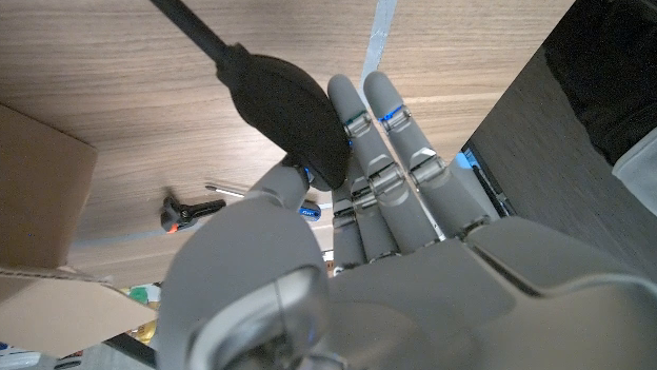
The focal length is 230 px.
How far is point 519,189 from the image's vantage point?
4.941 feet

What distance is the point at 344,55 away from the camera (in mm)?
250

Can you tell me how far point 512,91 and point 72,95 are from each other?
6.488ft

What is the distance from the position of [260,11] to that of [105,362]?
81.18 inches

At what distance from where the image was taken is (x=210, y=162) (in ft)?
1.087

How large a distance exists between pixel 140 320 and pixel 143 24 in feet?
0.960

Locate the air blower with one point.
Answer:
(285, 114)

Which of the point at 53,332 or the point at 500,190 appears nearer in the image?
the point at 53,332

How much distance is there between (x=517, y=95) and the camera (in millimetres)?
1483

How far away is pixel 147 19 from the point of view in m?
0.195

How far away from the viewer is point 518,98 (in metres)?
1.478

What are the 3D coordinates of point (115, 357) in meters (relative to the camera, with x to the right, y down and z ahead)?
(-1.350, 1.007, 1.440)

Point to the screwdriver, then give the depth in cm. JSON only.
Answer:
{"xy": [233, 193], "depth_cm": 38.2}

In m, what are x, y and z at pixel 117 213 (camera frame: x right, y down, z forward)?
(-0.340, 0.043, 0.377)

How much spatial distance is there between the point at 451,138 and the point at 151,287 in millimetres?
1278

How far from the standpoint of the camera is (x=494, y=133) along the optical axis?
1.656 meters

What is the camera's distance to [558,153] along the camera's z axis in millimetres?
1287

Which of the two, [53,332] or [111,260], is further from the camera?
[111,260]
